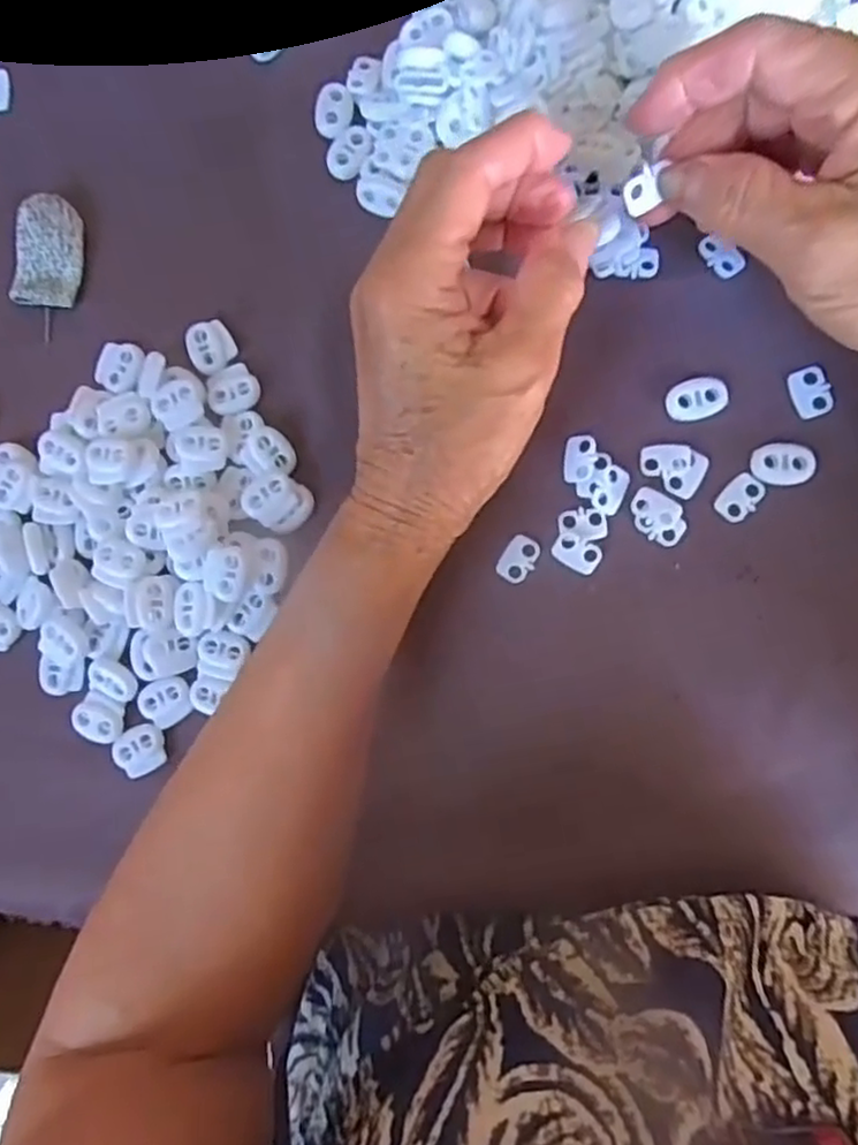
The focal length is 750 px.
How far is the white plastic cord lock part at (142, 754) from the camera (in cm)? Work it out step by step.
Edges: (111, 752), (166, 753)
True size ≈ 2.3 cm
Size in the image = √((166 − 111)² + (753 − 752)²) = 55 px
Distance from the camera = focal length × true size / size in the image = 750 × 2.3 / 55 = 31.4 cm
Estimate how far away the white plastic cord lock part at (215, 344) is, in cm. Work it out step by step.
Edges: (199, 322), (222, 370)
True size ≈ 2.3 cm
Size in the image = √((222 − 199)² + (370 − 322)²) = 53 px
Distance from the camera = focal length × true size / size in the image = 750 × 2.3 / 53 = 32.5 cm
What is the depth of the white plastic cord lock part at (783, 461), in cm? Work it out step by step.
Edges: (749, 464), (817, 464)
True size ≈ 2.6 cm
Size in the image = 817 − 749 = 68 px
Distance from the camera = focal length × true size / size in the image = 750 × 2.6 / 68 = 28.7 cm
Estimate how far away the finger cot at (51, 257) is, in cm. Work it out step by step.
Edges: (54, 193), (44, 308)
True size ≈ 5.0 cm
Size in the image = √((54 − 44)² + (308 − 193)²) = 115 px
Distance from the camera = focal length × true size / size in the image = 750 × 5.0 / 115 = 32.6 cm
